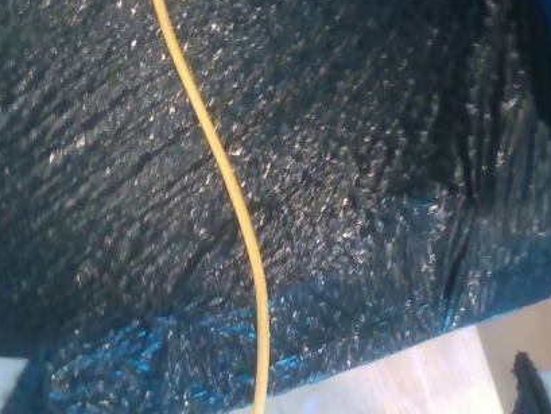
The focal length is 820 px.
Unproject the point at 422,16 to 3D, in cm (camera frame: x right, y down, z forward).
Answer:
(8.3, -10.7, 45.8)

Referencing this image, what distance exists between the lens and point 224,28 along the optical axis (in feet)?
1.470

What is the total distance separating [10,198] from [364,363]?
20.4 centimetres

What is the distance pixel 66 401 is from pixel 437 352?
0.197m

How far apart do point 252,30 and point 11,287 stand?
18.6 centimetres

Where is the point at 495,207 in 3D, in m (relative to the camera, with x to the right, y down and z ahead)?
(0.120, 0.000, 0.447)

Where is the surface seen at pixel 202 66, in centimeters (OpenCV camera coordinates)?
(-4.0, -7.6, 44.5)

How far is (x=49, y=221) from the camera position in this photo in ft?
1.409

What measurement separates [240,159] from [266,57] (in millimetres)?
59

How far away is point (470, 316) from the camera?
17.40 inches

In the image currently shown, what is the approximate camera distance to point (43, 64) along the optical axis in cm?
43.8

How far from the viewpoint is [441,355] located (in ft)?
1.485

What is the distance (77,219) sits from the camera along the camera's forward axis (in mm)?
430

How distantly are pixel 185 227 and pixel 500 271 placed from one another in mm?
171

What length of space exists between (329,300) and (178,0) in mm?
182

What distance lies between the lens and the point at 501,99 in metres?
0.455

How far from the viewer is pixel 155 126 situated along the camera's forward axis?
0.439 metres

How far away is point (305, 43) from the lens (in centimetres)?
45.1
